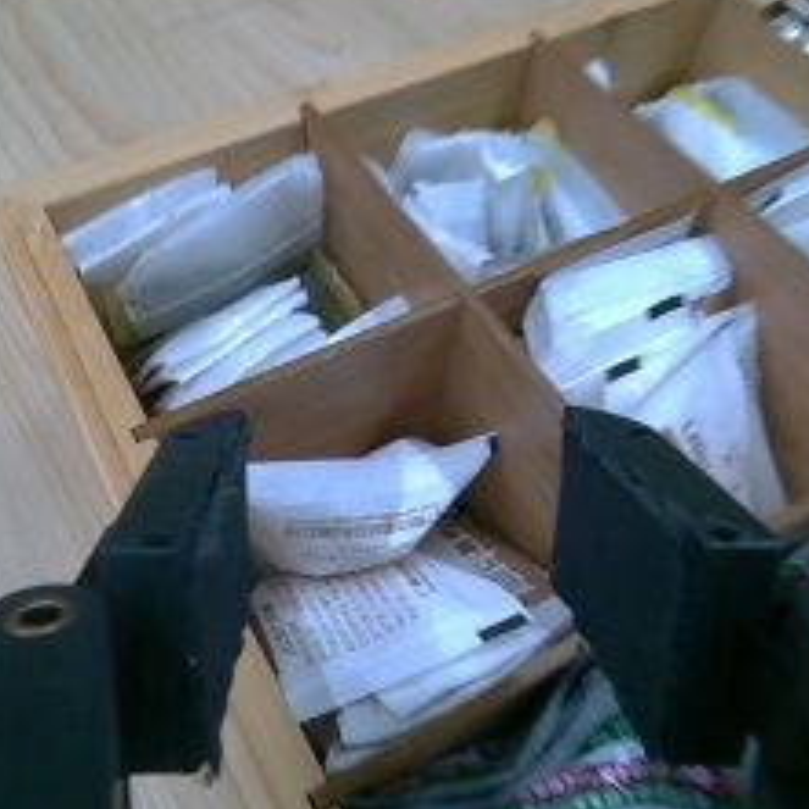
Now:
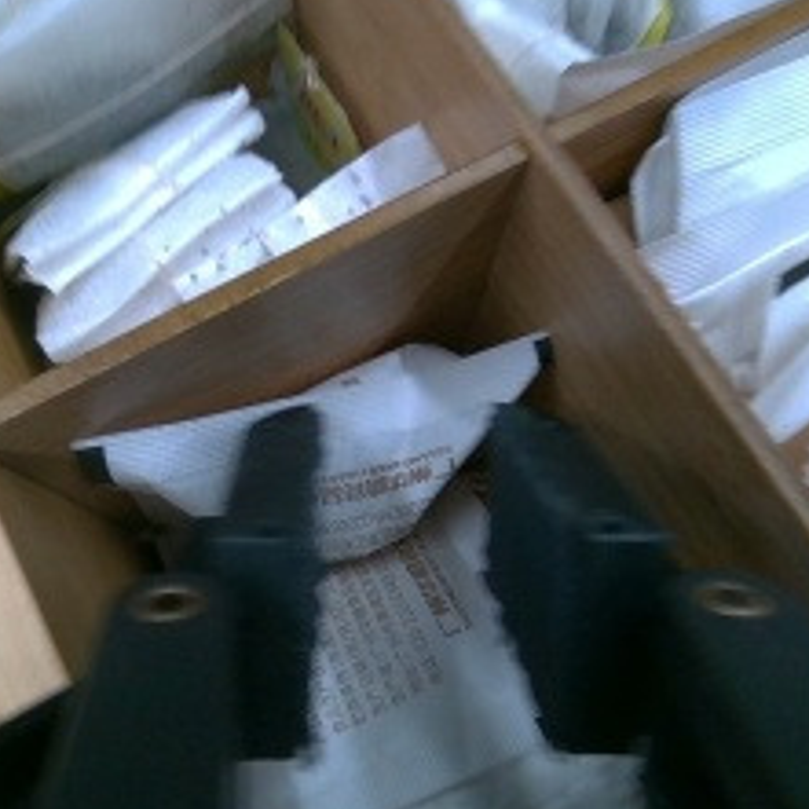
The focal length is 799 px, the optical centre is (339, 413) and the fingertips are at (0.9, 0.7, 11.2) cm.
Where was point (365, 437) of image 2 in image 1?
[380, 493]
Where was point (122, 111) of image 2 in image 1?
[216, 292]
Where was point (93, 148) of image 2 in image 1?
[196, 313]
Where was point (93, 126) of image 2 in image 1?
[198, 299]
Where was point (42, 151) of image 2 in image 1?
[166, 312]
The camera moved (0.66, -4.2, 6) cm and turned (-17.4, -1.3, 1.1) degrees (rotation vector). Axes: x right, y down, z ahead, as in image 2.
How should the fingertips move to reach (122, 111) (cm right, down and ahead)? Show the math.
Match in image 1: (216, 292)
Lens distortion: small
Corrected for the turn = (216, 292) rotated by (17.4, 1.3, -1.1) degrees = (218, 27)
Disparity in x = 218 - 122 = 96 px
Pixels from centre = 218 - 339 = -121 px
Depth = (focal length · move right - pixels from centre · move ahead) / disparity = (799 · 0.66 - (-121) · 6) / 96 = (527.34 - (-726)) / 96 = 1253.34 / 96 = 13.1 cm
Right of the camera = (x - centre x) · depth / focal length = (122 - 339) · 13.1 / 799 = -3.6 cm
Down from the camera = (y - centre y) · depth / focal length = (111 - 413) · 13.1 / 799 = -5.0 cm
Offset = (right, down, depth) - fingertips = (-3.6, -5.0, 13.1) - (0.9, 0.7, 11.2) = (-4.5, -5.7, 1.9) cm
Would closing now pinch that exact spot? no
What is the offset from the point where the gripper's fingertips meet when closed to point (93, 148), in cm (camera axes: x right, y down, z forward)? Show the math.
Match in image 1: (196, 313)
Lens distortion: small
Corrected for the turn = (196, 313) rotated by (17.4, 1.3, -1.1) degrees = (198, 52)
Disparity in x = 198 - 93 = 105 px
Pixels from centre = 198 - 339 = -141 px
Depth = (focal length · move right - pixels from centre · move ahead) / disparity = (799 · 0.66 - (-141) · 6) / 105 = (527.34 - (-846)) / 105 = 1373.34 / 105 = 13.1 cm
Right of the camera = (x - centre x) · depth / focal length = (93 - 339) · 13.1 / 799 = -4.0 cm
Down from the camera = (y - centre y) · depth / focal length = (148 - 413) · 13.1 / 799 = -4.3 cm
Offset = (right, down, depth) - fingertips = (-4.0, -4.3, 13.1) - (0.9, 0.7, 11.2) = (-4.9, -5.0, 1.9) cm
Would closing now pinch that exact spot? no
